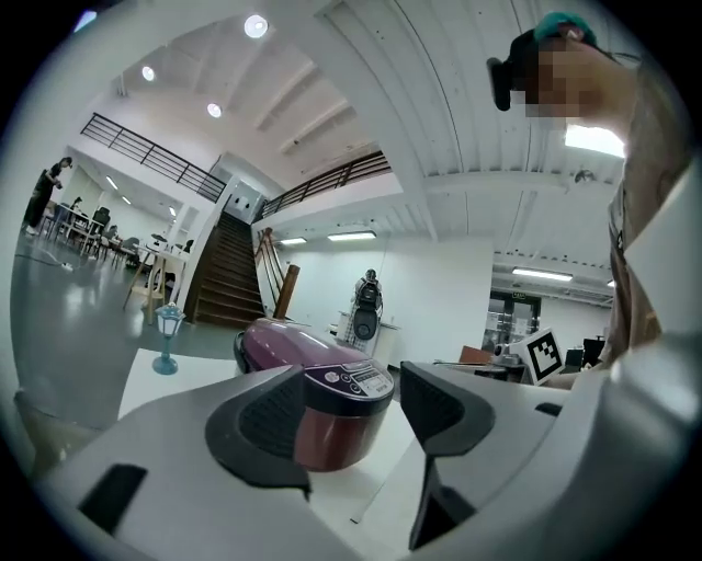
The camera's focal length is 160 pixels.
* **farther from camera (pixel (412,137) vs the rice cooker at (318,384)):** pixel (412,137)
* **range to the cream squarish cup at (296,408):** not in the image
